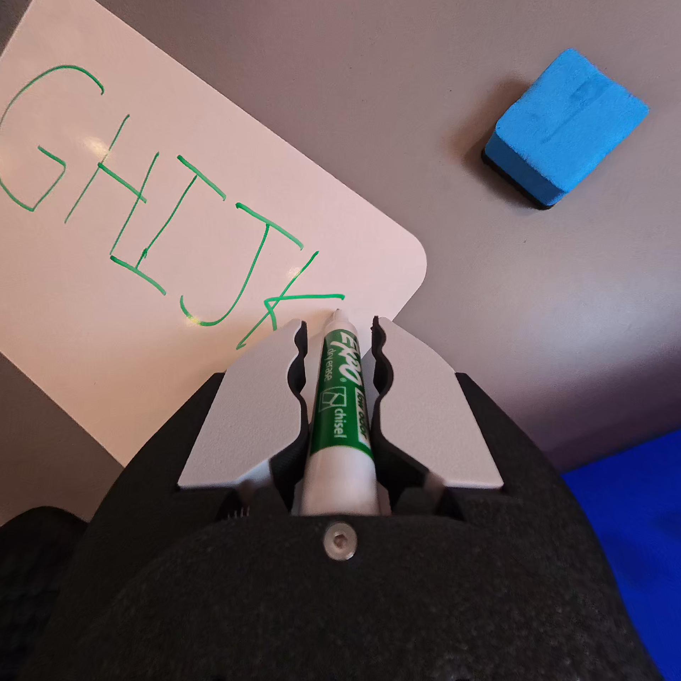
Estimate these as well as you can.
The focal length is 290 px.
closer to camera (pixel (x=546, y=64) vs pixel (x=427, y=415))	Pixel (x=427, y=415).
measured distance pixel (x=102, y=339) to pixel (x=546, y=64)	31 cm.
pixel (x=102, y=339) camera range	19 cm.
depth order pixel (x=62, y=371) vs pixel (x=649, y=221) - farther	Pixel (x=62, y=371).
